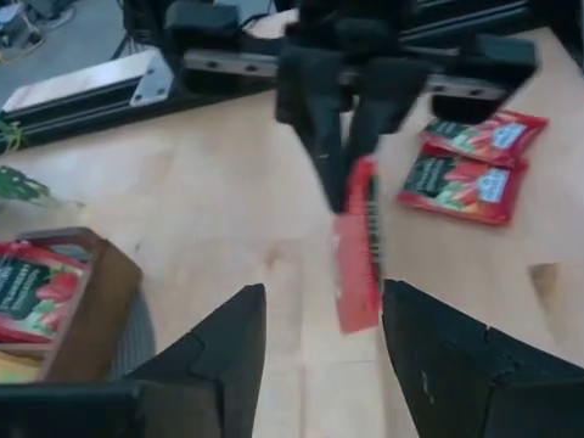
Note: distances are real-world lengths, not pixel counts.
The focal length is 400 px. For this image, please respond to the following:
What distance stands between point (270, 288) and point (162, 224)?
0.13 metres

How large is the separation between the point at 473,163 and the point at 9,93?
11.705 ft

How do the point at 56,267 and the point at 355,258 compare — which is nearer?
the point at 355,258

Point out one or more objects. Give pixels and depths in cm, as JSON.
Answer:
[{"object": "red tea sachet", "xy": [358, 248], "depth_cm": 17.1}]

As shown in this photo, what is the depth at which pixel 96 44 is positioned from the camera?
2993 mm

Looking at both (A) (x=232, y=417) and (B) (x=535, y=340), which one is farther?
(B) (x=535, y=340)

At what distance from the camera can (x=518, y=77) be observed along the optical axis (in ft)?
0.66

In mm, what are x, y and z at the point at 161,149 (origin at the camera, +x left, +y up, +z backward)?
(143, 76, -428)

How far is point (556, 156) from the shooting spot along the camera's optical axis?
284 mm

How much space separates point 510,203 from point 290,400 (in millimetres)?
191

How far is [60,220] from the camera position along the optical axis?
402 millimetres

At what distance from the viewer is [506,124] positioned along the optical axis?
1.002 feet

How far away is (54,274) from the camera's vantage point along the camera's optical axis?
28.1 cm

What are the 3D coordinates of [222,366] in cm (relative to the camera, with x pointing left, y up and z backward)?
(1.1, -2.3, -6.2)

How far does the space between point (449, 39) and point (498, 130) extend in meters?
0.14

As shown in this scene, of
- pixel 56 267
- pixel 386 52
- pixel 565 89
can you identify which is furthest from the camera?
pixel 565 89

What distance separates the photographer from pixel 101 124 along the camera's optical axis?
0.48m

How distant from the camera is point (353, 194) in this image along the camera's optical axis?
0.18 meters
